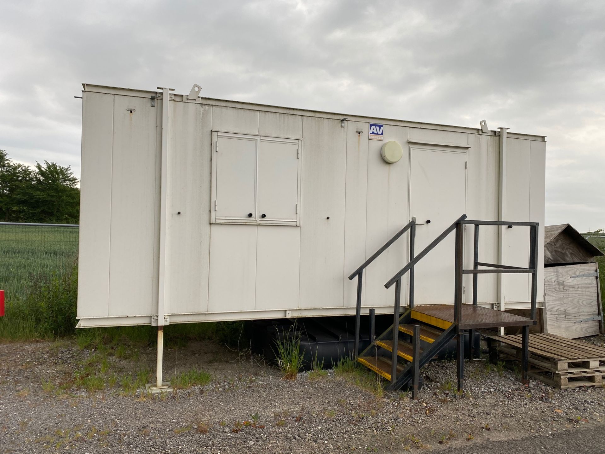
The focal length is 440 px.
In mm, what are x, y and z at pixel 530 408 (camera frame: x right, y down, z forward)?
(2160, 1721, 4160)

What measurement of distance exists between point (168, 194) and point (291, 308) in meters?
1.78

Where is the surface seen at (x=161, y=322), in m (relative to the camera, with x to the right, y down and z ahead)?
(-1.41, 0.95, 4.37)

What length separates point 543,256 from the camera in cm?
576

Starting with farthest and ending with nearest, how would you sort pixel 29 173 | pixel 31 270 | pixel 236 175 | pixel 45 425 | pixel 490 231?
pixel 29 173, pixel 31 270, pixel 490 231, pixel 236 175, pixel 45 425

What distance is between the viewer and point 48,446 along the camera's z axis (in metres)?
3.18

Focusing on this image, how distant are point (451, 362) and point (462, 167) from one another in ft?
7.95

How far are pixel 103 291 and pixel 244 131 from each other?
2.15 m

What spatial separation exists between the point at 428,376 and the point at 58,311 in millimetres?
5061

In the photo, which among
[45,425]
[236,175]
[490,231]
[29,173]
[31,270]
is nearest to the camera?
[45,425]

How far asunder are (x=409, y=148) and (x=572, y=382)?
123 inches

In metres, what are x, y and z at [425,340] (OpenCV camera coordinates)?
(1.25, 1.15, 4.45)

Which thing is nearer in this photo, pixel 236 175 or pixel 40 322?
pixel 236 175

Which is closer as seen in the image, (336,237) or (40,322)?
(336,237)

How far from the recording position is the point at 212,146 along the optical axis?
180 inches

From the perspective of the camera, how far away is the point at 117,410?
12.5 feet

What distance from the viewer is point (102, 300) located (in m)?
4.26

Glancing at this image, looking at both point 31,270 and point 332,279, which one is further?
point 31,270

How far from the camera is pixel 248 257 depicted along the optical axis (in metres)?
4.66

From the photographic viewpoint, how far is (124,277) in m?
4.32

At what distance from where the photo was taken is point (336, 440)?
11.2ft

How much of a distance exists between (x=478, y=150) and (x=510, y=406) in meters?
2.96

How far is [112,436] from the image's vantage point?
3.35 meters
